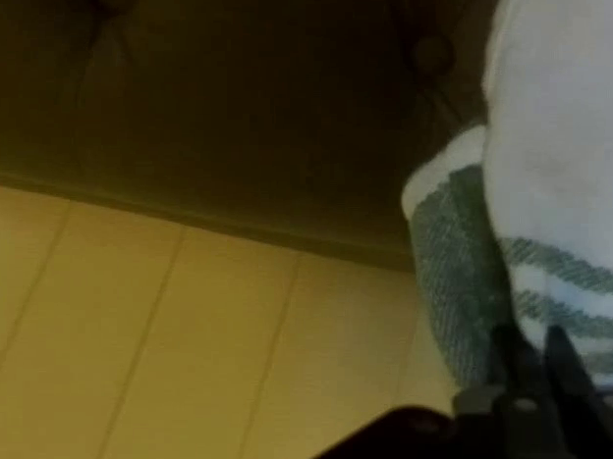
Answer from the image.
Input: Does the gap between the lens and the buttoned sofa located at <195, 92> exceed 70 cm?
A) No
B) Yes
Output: A)
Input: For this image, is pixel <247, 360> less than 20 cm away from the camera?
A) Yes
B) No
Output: B)
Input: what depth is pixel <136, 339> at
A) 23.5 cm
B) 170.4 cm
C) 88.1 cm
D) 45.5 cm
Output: D)
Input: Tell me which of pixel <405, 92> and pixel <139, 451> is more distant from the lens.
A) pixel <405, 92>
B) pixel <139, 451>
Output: B)
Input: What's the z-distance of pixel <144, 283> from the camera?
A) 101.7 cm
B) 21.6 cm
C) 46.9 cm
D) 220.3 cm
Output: C)
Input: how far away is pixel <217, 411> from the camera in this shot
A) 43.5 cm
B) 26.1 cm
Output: A)
